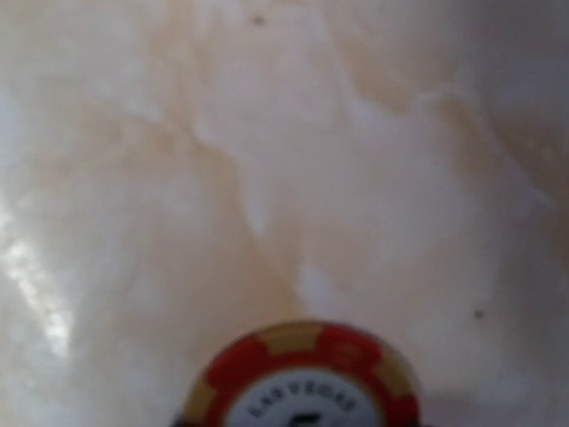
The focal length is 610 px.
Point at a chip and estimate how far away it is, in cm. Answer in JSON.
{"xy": [295, 373], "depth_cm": 9.2}
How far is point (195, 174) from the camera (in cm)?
9.1
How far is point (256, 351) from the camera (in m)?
0.09
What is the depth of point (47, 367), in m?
0.09
